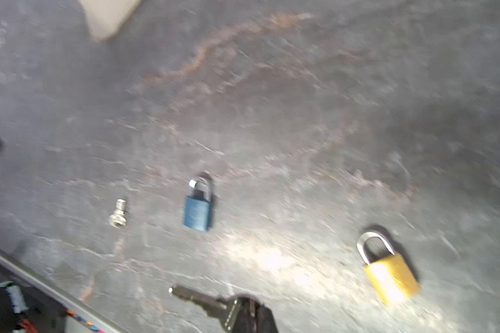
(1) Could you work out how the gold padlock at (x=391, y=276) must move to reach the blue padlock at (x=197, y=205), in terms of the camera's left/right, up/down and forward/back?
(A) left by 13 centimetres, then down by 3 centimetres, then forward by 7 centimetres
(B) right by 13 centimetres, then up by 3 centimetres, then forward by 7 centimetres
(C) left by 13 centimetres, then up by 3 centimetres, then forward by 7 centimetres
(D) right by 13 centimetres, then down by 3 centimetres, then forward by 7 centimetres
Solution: C
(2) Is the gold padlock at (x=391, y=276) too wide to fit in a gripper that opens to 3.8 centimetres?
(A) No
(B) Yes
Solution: A
